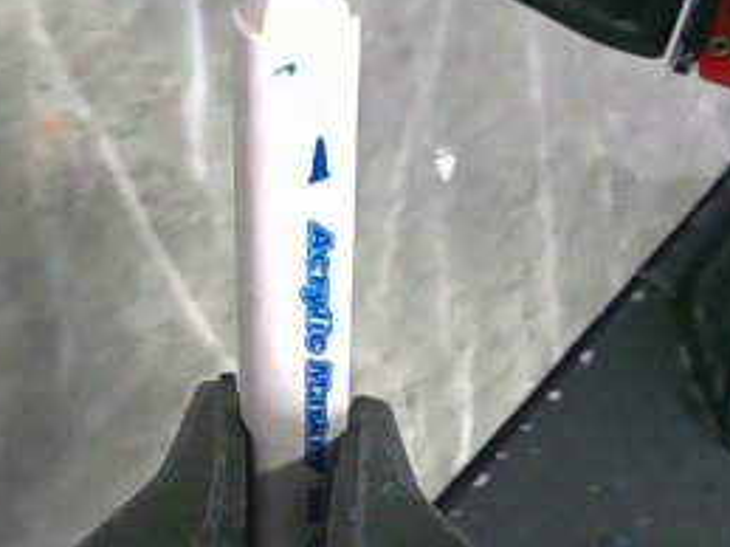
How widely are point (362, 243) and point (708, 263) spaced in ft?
0.56

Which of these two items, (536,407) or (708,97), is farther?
(708,97)

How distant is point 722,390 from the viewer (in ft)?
1.27

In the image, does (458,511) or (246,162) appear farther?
(458,511)

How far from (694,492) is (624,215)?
0.335ft

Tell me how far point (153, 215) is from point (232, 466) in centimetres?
11.2

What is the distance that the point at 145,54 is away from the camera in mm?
216

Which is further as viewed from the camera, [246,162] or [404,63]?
[404,63]

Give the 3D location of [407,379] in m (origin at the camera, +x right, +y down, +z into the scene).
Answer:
(0.010, 0.026, 0.273)

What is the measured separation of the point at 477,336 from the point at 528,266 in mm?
32

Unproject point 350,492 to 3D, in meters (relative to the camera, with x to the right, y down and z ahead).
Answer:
(-0.001, 0.021, 0.105)

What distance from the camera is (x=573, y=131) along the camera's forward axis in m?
0.33

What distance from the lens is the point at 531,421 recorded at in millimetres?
312

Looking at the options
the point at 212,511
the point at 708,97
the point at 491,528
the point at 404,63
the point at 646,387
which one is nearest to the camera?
the point at 212,511

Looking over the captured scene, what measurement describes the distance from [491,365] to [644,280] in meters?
0.09

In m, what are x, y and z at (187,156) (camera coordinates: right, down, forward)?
(-0.036, -0.024, 0.223)

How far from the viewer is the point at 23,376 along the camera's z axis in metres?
0.20

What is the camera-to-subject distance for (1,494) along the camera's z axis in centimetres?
19.1

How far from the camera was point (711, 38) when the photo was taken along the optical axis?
127 mm

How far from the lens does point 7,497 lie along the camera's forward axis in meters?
0.19

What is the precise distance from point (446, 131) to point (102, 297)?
114mm

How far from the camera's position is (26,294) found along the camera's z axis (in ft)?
0.64

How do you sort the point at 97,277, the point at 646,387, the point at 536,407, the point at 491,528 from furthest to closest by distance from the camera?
the point at 646,387 → the point at 536,407 → the point at 491,528 → the point at 97,277
